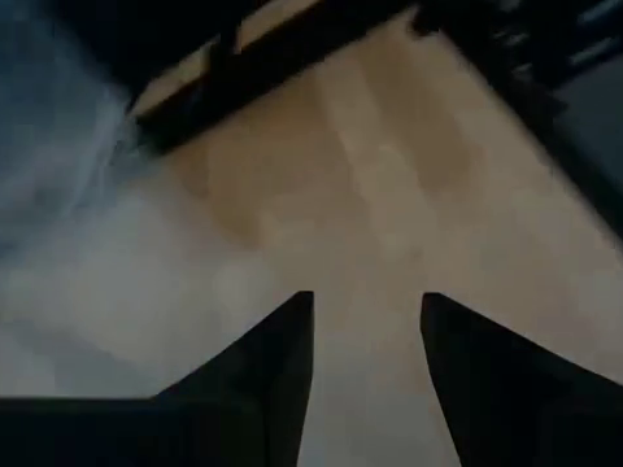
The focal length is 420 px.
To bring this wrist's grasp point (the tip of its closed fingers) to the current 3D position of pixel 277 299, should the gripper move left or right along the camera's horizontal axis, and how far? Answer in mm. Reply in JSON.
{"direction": "left", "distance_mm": 39}

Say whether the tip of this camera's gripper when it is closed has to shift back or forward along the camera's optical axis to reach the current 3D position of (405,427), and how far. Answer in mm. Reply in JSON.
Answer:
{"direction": "forward", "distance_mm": 111}

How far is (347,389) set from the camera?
0.808ft

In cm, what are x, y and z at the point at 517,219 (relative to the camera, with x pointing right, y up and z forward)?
(12.4, 0.8, 24.7)

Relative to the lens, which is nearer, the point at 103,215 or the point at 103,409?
the point at 103,409

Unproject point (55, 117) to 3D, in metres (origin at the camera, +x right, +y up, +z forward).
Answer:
(-0.266, 0.121, 0.445)

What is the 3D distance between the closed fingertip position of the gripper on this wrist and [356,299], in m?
0.168

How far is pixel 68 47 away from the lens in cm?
42.3

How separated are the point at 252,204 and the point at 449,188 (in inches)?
6.79

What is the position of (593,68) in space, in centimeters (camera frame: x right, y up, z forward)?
(33.5, 19.6, 48.3)

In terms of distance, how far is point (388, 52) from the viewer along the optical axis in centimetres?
39.3

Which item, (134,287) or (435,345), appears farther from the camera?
(134,287)

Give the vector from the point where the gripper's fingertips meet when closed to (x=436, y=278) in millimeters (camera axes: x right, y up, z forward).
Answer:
(62, -7, 145)

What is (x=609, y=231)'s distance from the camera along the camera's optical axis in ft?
0.714

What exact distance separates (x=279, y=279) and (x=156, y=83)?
0.350m

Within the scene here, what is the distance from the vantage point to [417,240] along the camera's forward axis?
0.898 feet

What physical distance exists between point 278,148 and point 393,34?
0.158 meters

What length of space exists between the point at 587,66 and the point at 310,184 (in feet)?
1.259

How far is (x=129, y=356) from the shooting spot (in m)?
0.353

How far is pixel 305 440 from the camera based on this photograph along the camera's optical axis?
0.242m

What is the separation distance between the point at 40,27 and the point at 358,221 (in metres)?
0.351

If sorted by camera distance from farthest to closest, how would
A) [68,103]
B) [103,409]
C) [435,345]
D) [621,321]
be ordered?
[68,103] > [621,321] > [435,345] > [103,409]

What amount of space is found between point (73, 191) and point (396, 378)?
0.461 m

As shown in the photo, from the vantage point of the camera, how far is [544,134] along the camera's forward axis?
0.267 m

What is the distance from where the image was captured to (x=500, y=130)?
287 mm

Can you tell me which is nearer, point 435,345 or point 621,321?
point 435,345

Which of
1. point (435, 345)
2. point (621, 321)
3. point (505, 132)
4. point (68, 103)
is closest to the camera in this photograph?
point (435, 345)
